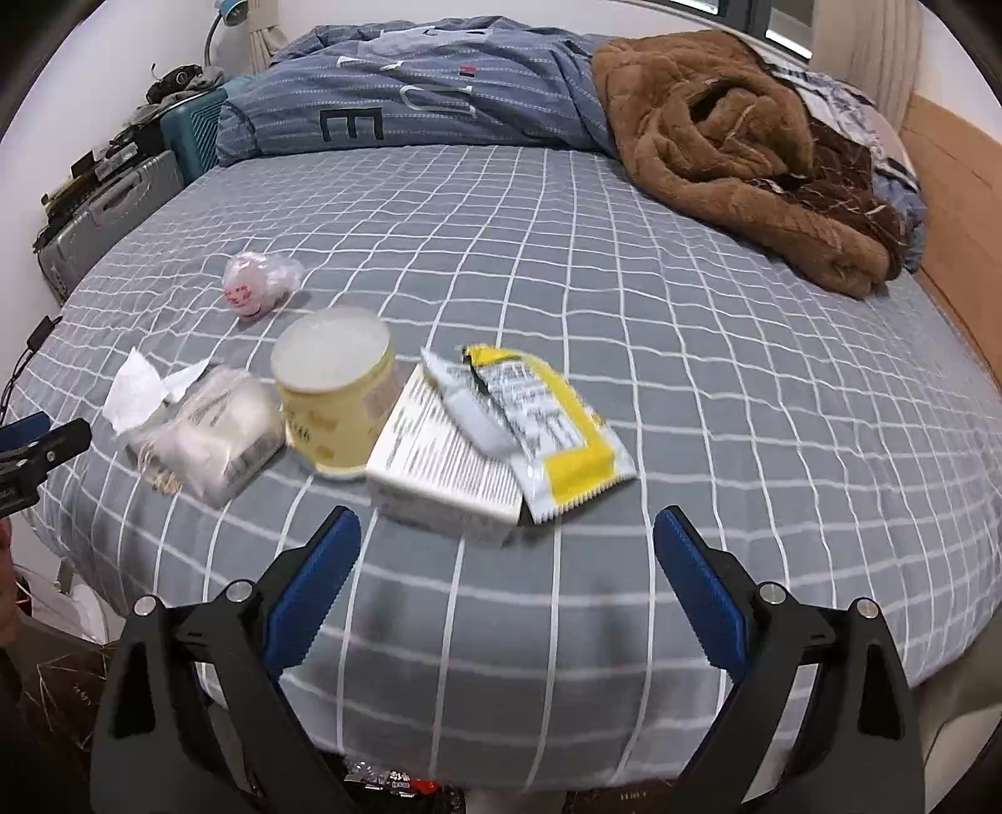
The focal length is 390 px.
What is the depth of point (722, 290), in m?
0.357
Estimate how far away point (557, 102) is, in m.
0.569
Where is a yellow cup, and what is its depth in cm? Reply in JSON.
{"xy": [332, 360], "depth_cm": 17.3}
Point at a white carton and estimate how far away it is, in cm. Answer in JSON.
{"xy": [426, 476], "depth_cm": 16.0}
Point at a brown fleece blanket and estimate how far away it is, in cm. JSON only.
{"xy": [718, 139], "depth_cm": 45.8}
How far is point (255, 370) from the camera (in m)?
0.250
